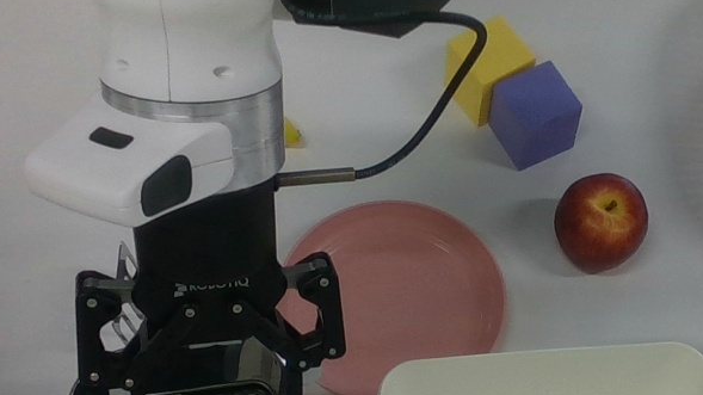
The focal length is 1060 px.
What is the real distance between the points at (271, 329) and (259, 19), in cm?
17.7
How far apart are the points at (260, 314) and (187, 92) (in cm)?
14.6
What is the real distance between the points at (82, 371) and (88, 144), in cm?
15.1
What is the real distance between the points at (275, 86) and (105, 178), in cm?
9.7
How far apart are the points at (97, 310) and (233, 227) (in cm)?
9.5
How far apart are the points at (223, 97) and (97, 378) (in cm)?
19.0
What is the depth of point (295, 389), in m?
0.635
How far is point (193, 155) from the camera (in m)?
0.494
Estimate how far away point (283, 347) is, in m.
0.608
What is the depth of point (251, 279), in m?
0.586
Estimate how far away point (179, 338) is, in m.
0.587
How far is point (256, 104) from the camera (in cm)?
50.7
